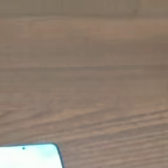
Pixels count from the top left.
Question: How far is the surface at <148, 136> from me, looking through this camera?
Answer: 45.1 cm.

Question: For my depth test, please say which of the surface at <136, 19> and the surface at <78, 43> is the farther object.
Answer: The surface at <136, 19>.

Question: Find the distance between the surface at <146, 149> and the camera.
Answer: 43.4 cm.

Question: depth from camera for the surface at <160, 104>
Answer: 50.3 cm.

